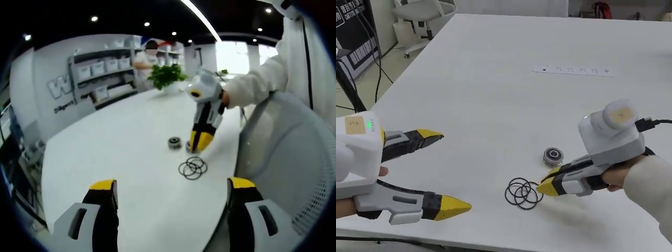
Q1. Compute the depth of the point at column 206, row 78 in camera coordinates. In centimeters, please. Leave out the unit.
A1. 22.5

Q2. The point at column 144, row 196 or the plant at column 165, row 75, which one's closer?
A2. point at column 144, row 196

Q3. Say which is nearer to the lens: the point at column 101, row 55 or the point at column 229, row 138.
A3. point at column 229, row 138

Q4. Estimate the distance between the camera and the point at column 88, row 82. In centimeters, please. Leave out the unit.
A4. 191.7

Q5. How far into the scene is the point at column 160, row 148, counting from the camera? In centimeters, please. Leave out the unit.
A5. 33.5

